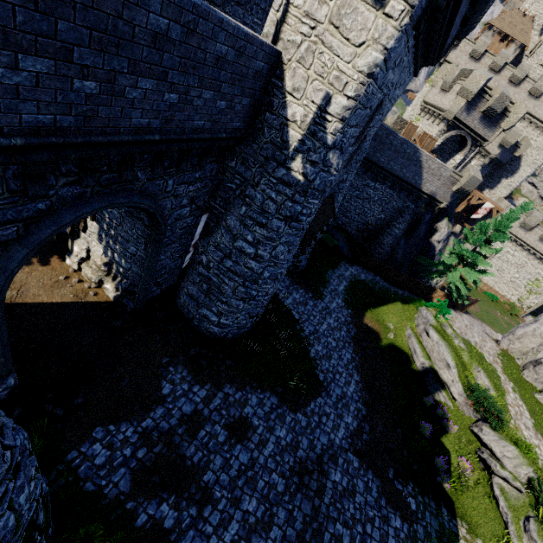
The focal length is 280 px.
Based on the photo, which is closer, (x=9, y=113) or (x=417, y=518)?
(x=9, y=113)

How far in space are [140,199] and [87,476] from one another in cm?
817

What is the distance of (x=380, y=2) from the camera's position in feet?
22.6

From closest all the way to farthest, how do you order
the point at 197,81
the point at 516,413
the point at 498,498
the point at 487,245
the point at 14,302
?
the point at 197,81 → the point at 14,302 → the point at 498,498 → the point at 516,413 → the point at 487,245

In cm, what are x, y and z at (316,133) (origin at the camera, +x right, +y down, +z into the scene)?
(144, -438, 877)

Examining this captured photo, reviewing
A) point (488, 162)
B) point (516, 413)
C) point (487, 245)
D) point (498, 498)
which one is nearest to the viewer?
point (498, 498)

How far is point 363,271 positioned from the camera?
26196 millimetres

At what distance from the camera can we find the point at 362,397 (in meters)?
15.1

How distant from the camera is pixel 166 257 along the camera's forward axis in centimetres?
1175

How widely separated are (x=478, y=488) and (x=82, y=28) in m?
21.4

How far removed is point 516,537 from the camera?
1190cm

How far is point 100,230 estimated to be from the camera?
11405 mm

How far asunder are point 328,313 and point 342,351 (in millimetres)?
2885

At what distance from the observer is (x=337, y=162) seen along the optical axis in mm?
9396

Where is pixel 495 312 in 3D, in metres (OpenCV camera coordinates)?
(30.74, 5.62, 37.74)

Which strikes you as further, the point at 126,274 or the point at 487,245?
the point at 487,245

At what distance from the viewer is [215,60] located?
6.24 meters

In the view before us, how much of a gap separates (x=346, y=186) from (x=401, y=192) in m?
10.9

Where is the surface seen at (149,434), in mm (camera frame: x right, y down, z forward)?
(-4191, 5581, 9521)

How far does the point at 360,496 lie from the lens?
11.1 m

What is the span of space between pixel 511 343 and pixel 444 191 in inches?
556

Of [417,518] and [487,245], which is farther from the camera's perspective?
[487,245]

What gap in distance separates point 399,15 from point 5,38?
815cm
